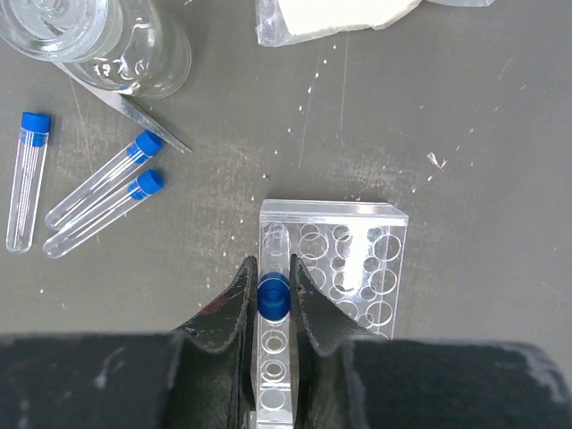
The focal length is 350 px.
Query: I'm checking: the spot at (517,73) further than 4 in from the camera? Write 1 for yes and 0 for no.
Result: 1
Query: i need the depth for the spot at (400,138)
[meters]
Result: 0.201 m.
